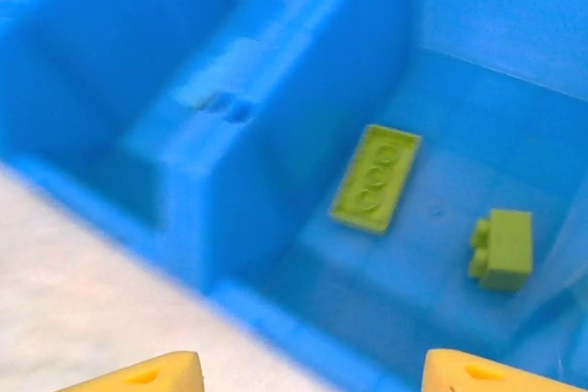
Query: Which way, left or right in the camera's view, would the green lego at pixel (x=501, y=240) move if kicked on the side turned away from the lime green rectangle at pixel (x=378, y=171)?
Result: left
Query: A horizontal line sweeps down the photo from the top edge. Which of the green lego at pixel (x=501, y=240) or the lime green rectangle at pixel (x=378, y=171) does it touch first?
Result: the lime green rectangle
